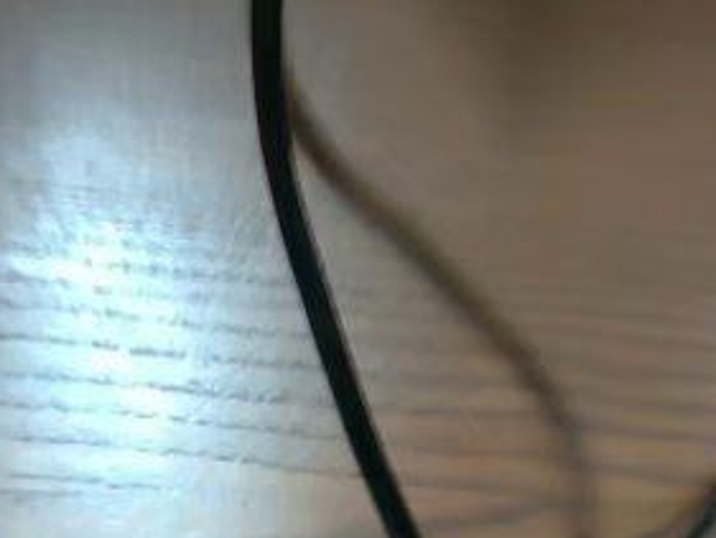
Operator: Distance of point (485, 103) from camera < 20 centimetres?
Robot: yes
Operator: How far into the scene is point (352, 248), counting from the camera, in cm?
Robot: approx. 14.8 centimetres
Operator: What's the camera depth reading for point (630, 138), in cm?
Robot: approx. 15.0 centimetres
